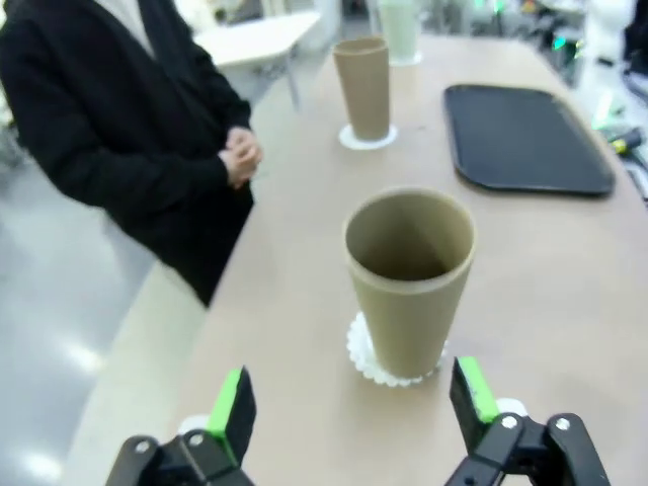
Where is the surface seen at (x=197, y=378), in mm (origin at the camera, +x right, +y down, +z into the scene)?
(-137, 139, 364)

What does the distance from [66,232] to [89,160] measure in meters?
2.143

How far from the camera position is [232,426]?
10.2 cm

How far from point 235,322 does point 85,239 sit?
6.844ft

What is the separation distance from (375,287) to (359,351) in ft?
0.536

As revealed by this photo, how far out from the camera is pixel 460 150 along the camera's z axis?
0.536 meters

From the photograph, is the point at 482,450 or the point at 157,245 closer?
the point at 482,450

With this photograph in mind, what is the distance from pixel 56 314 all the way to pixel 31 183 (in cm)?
214.9

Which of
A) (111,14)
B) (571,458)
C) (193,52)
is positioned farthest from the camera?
(193,52)

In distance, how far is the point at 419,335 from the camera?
24.8cm

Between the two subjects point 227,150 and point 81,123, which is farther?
point 227,150

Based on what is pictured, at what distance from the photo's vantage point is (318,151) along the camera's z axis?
23.56 inches

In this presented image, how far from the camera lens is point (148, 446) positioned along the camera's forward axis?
0.082 meters

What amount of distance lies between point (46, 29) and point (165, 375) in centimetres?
126.4

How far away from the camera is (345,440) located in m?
0.299

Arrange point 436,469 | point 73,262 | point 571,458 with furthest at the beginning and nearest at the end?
1. point 73,262
2. point 436,469
3. point 571,458

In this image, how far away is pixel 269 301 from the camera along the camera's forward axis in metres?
0.415

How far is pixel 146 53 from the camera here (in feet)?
1.614

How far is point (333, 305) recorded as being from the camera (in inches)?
15.57

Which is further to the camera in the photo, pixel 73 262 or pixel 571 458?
pixel 73 262

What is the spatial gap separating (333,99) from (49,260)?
217.6 centimetres

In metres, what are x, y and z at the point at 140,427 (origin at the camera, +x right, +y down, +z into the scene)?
(-0.696, 0.672, 1.154)

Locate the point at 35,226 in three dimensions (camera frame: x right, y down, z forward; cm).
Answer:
(-223.7, -17.4, 222.7)
